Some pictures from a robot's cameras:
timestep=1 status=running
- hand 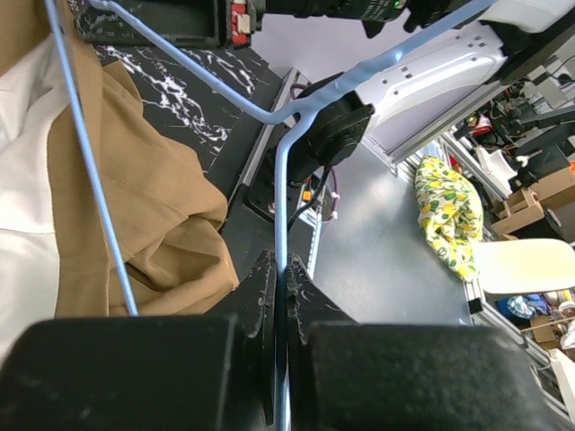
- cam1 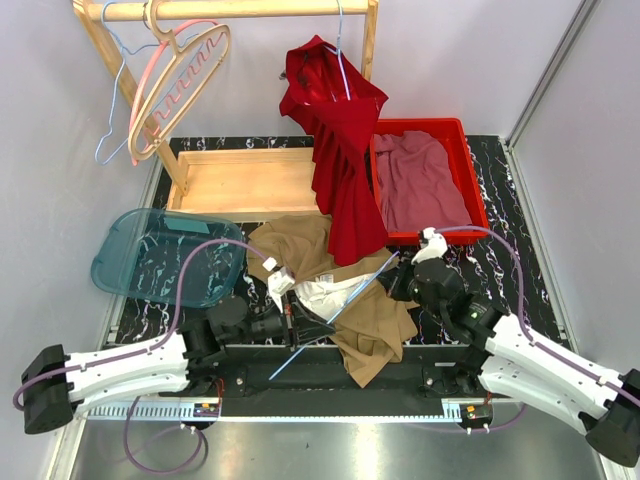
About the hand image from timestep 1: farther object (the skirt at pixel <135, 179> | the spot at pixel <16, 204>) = skirt at pixel <135, 179>
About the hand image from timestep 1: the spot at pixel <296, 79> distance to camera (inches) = 27.3
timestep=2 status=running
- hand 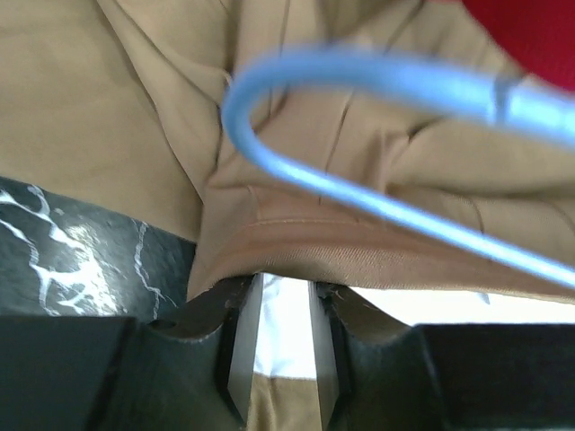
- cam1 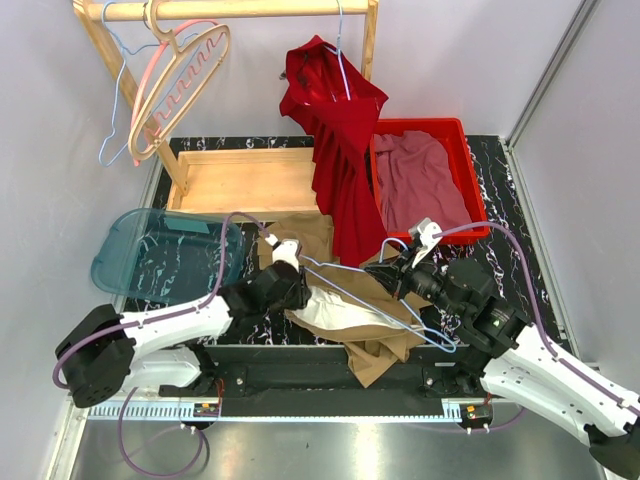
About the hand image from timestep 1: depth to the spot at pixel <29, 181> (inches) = 8.3
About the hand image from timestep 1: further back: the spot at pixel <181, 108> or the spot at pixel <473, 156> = spot at pixel <473, 156>
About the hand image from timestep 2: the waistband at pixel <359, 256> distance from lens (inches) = 4.9
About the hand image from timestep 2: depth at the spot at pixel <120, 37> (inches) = 6.0
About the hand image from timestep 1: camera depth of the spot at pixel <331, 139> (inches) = 15.5
